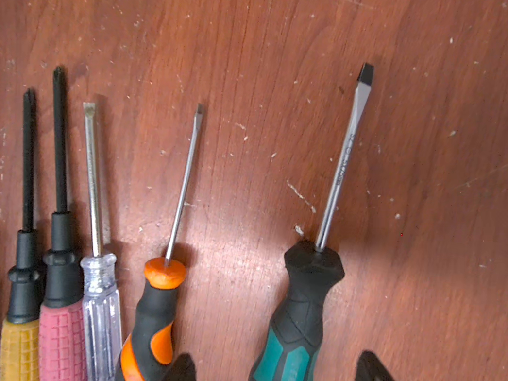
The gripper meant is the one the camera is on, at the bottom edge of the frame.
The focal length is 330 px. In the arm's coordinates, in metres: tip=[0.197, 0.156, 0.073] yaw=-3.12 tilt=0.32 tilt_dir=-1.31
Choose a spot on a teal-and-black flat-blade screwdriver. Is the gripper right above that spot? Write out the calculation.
Teal-and-black flat-blade screwdriver: at (297, 339)
Going straight down, the gripper lands at: (294, 295)
Gap right in the picture: about 0.003 m
Gap up in the picture: about -0.017 m
Picture right, in the arm's axes = (cos(yaw), sin(yaw)) = (cos(-3.12), sin(-3.12)) = (-1.000, -0.022)
Picture up, in the arm's axes = (-sin(yaw), cos(yaw)) = (0.022, -1.000)
Move = gap right * picture right + gap up * picture up = 0.003 * (-1.000, -0.022) + (-0.017) * (0.022, -1.000) = (-0.003, 0.017) m
New position = tip + move = (0.197, 0.156) + (-0.003, 0.017) = (0.194, 0.173) m
Distance to move = sqrt((-0.003)^2 + 0.017^2) = 0.017 m
Lined up (within 0.02 m)? 0.017 < 0.02, so yes
